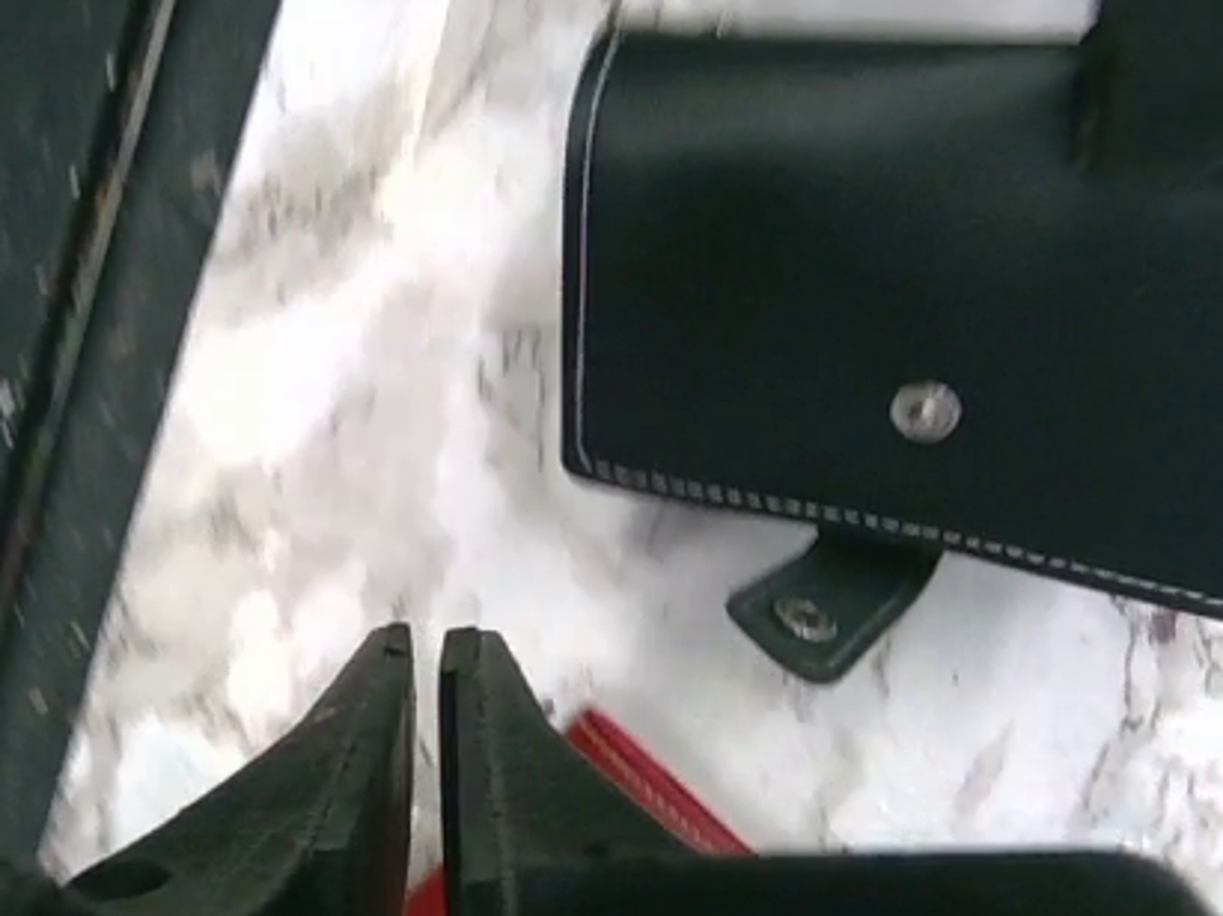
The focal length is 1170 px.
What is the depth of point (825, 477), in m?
0.171
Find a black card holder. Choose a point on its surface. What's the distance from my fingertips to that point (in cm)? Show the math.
Where the fingertips would meet: pixel (436, 658), depth: about 14.9 cm
Black card holder: pixel (867, 310), depth: about 15.5 cm
Forward = object depth - fingertip depth = 15.5 - 14.9 = 0.6 cm
Right of the fingertips: about 5.7 cm
Down from the fingertips: about -4.5 cm
Total distance = sqrt(forward^2 + right^2 + down^2) = sqrt(0.6^2 + 5.7^2 + (-4.5)^2) = 7.3 cm
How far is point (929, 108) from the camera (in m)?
0.142
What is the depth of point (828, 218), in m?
0.151
